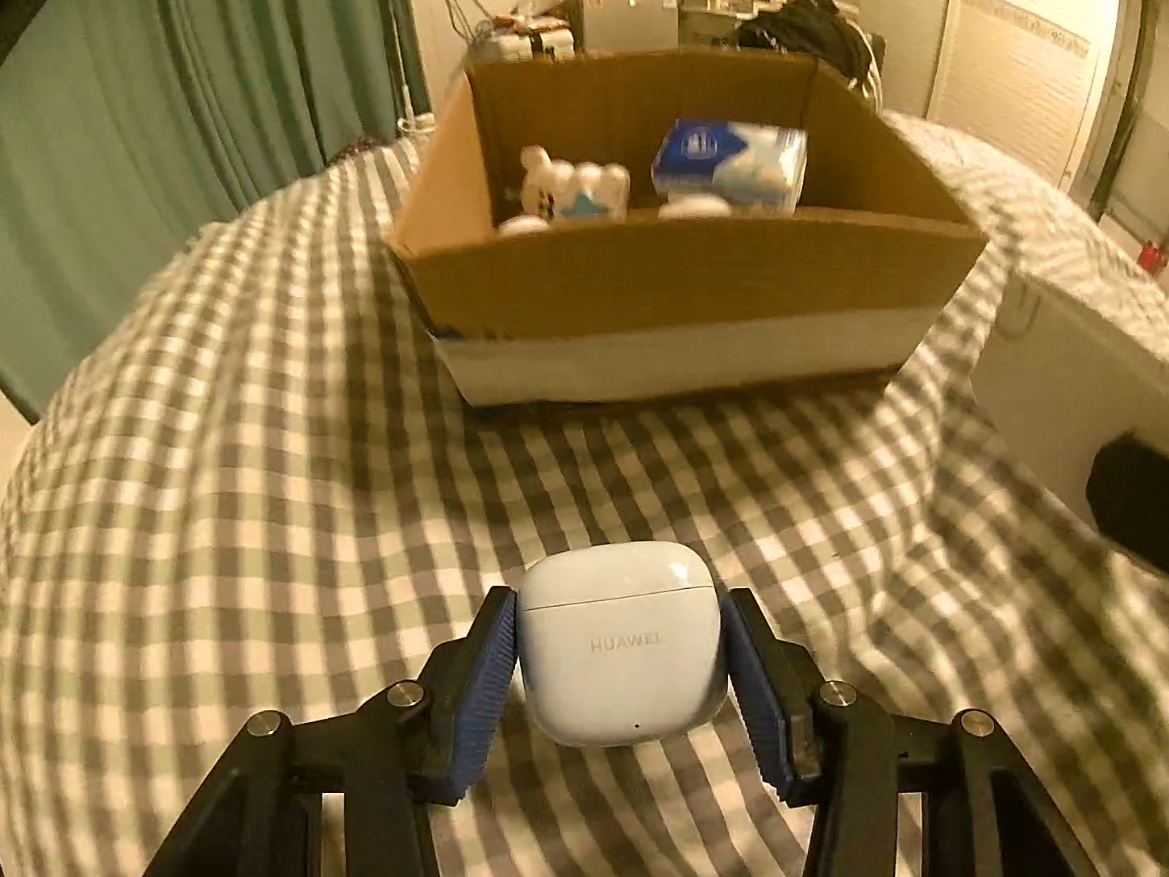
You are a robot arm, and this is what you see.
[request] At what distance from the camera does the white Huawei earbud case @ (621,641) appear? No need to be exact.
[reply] ~10 centimetres
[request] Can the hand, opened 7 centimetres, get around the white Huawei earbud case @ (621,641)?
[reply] yes
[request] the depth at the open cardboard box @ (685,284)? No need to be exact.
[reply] ~14 centimetres
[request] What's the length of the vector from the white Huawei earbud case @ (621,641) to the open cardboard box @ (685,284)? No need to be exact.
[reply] ~10 centimetres
